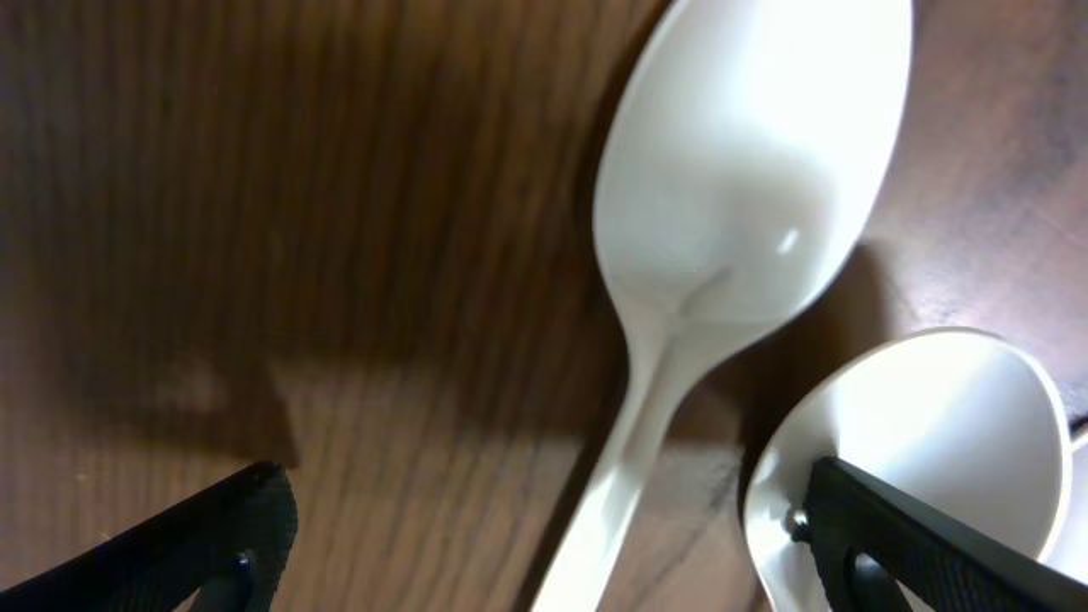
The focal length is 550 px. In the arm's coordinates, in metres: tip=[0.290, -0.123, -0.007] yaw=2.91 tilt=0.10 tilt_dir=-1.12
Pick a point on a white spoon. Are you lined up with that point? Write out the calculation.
White spoon: pixel (750, 143)
Where the gripper would land: (540, 477)
Offset right in the picture ≈ 0.029 m
Offset up in the picture ≈ 0.059 m
Picture right, in the arm's axes = (cos(yaw), sin(yaw)) = (cos(2.91), sin(2.91)) = (-0.973, 0.230)
Picture up, in the arm's axes = (-sin(yaw), cos(yaw)) = (-0.230, -0.973)
Move = offset right × picture right + offset up × picture up = 0.029 × (-0.973, 0.230) + 0.059 × (-0.230, -0.973) = (-0.042, -0.051) m
Goal = tip + move = (0.290, -0.123) + (-0.042, -0.051) = (0.248, -0.174) m
Distance to move = √((-0.042)² + (-0.051)²) = 0.066 m
Lined up (within 0.02 m)? 0.066 ≥ 0.02, so no
